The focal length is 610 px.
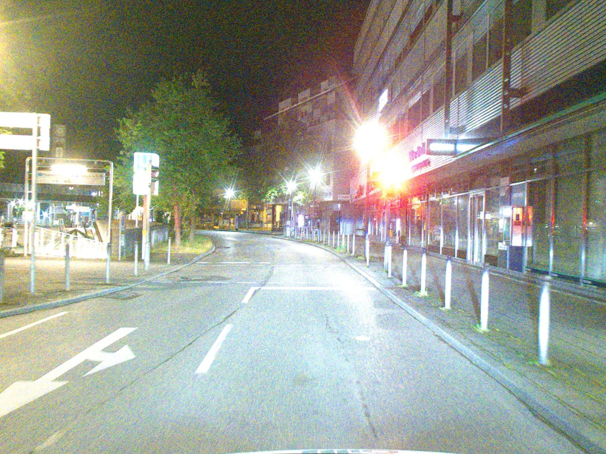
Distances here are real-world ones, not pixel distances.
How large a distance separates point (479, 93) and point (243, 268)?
8.93 meters

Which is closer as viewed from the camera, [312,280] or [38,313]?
[38,313]

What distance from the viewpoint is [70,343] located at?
25.7 ft

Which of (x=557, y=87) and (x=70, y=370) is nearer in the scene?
(x=70, y=370)

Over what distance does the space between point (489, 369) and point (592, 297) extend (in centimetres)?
714

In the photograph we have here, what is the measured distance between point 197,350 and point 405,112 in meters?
23.8

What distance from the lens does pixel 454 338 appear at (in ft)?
25.5

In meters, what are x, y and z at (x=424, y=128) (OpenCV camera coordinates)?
(4.70, -3.62, 23.54)

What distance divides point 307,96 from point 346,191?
571 inches

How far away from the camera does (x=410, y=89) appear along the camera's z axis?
85.6 feet

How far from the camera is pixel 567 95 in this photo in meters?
10.7

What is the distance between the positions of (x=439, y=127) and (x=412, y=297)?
34.7ft

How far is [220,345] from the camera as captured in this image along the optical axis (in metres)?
7.67

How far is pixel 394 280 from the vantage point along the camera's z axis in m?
15.5

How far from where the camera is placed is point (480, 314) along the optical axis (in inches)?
385

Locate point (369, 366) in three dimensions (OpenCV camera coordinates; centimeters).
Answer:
(72, 145, 666)

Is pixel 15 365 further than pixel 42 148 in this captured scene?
No

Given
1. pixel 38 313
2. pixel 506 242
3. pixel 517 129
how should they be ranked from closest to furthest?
pixel 38 313 < pixel 517 129 < pixel 506 242

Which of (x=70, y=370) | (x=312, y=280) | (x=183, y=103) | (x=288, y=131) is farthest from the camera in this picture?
(x=288, y=131)

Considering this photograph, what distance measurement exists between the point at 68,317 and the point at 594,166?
36.0 ft

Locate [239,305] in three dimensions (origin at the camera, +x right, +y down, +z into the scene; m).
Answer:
(-1.16, 1.39, 11.32)

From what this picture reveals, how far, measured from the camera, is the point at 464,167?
21.1m

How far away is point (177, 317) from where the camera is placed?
10.1 metres
